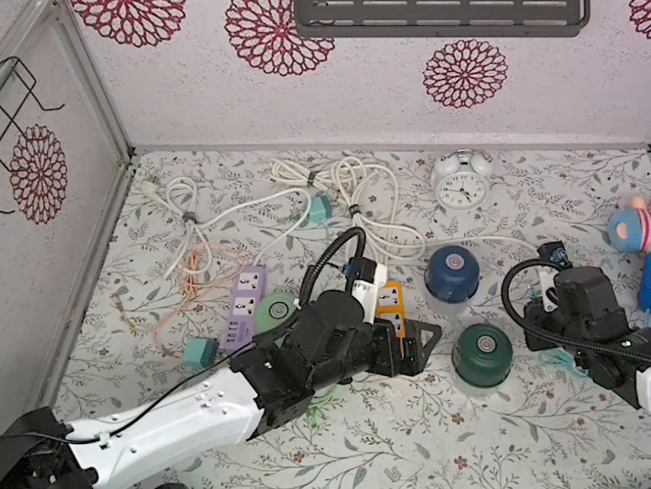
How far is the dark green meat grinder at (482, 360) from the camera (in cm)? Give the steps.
Edge pixels: (452, 360), (512, 360)
Real span ≈ 8.7 cm
Apparent span = 512 - 452 = 60 px
Focal length ≈ 570 px
Depth = focal length · real span / apparent span = 570 · 8.7 / 60 = 82.7 cm
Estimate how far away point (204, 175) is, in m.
1.192
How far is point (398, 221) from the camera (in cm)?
111.6
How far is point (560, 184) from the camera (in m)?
1.183
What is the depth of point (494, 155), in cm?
123.7
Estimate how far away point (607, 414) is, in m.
0.879
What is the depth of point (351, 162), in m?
1.168
